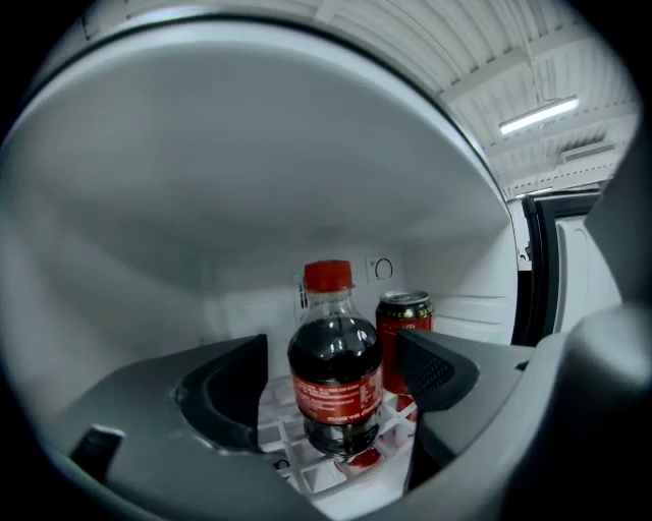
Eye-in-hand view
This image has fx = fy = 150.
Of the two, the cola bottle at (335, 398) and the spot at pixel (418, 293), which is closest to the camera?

The cola bottle at (335, 398) is the nearer one.

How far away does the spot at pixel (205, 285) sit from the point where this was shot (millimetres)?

Its depth is about 155 millimetres.

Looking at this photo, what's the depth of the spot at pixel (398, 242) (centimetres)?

I'd estimate 22.2 centimetres.

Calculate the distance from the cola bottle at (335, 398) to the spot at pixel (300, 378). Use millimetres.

Approximately 21 millimetres.

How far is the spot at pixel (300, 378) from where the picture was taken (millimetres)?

Roughly 69 millimetres.

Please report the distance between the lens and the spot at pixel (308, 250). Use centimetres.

Roughly 20.7 centimetres from the viewpoint.

